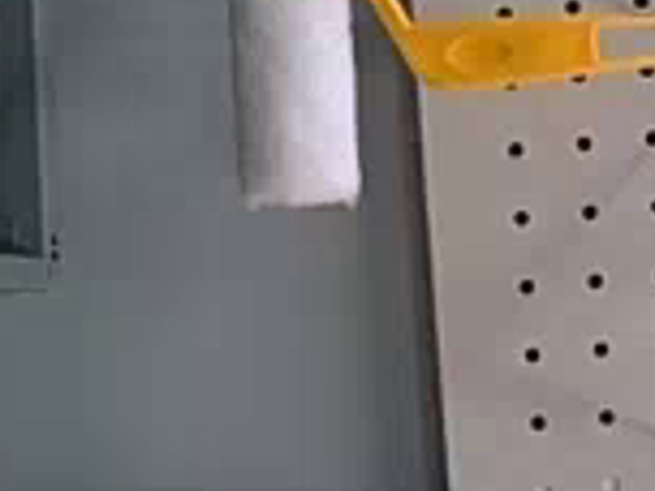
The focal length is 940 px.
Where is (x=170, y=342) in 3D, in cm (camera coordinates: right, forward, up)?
(-6.9, 45.2, -4.5)

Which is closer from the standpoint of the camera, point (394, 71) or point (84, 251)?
point (394, 71)

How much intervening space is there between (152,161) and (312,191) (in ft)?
0.513

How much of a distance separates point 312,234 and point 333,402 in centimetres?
7.7

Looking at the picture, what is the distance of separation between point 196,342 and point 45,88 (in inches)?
6.39

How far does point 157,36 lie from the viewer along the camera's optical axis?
0.456 metres

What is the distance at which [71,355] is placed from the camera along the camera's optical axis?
46.3cm

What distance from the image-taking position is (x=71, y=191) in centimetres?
46.4

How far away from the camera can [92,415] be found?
460 millimetres

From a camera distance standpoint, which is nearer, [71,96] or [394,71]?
[394,71]

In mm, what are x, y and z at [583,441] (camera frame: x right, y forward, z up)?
(107, 378, -83)

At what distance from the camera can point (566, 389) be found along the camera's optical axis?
0.380 m

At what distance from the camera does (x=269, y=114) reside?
1.038 feet

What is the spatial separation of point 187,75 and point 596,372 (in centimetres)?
23.1

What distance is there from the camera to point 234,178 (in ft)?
1.460

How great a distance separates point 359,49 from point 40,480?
0.249m

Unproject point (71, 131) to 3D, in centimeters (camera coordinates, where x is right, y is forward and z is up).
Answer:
(-11.5, 46.5, 5.3)

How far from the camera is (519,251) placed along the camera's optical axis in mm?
385

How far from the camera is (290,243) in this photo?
438 millimetres

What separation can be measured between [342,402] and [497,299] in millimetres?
91
